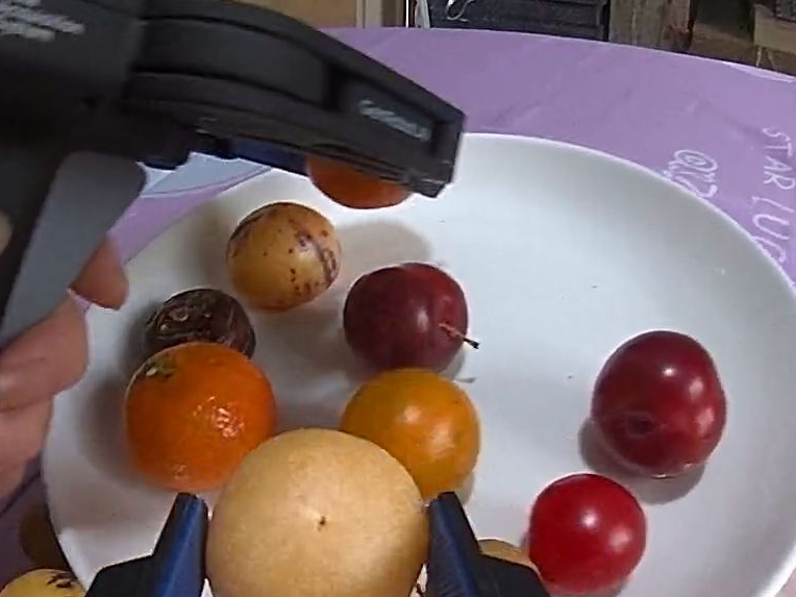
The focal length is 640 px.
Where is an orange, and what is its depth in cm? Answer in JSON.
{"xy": [196, 405], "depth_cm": 17.4}
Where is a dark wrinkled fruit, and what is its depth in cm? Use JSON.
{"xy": [196, 317], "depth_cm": 22.1}
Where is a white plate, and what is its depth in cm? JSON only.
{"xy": [572, 250], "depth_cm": 24.8}
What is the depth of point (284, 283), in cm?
23.7
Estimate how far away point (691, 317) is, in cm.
20.5
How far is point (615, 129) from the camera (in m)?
0.350
